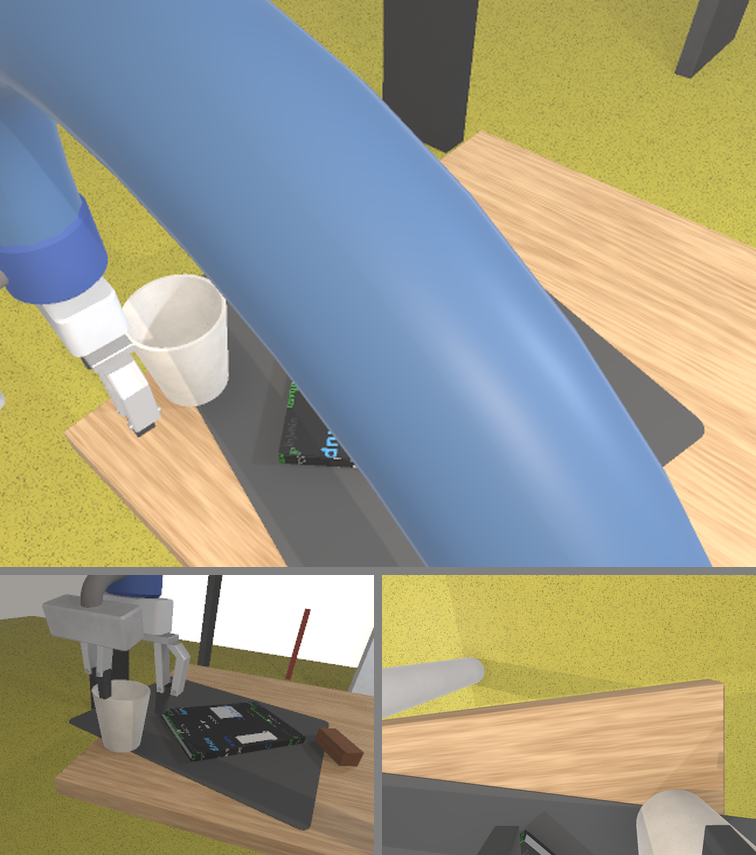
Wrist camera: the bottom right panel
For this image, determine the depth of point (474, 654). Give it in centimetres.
Roughly 95.5 centimetres from the viewpoint.
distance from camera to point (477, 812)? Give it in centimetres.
The depth is 21.5 centimetres.
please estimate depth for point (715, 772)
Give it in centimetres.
Roughly 20.0 centimetres from the viewpoint.
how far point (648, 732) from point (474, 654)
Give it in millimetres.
About 875 millimetres apart.
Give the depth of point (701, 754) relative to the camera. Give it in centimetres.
Roughly 19.7 centimetres.
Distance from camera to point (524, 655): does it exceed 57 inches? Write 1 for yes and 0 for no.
0
